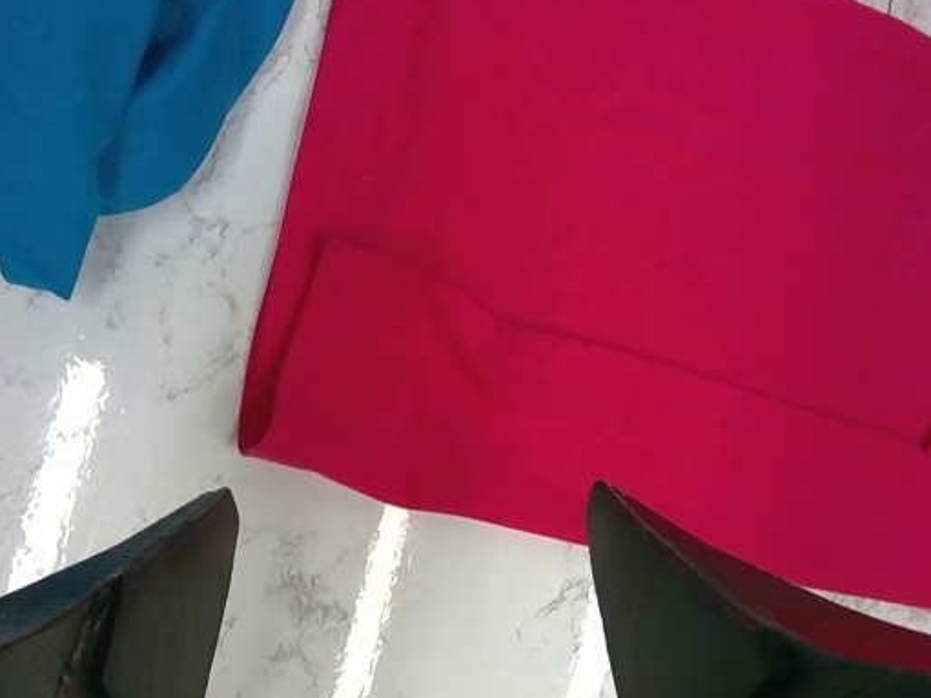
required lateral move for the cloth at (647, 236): Right
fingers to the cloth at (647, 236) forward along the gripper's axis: 23.8 cm
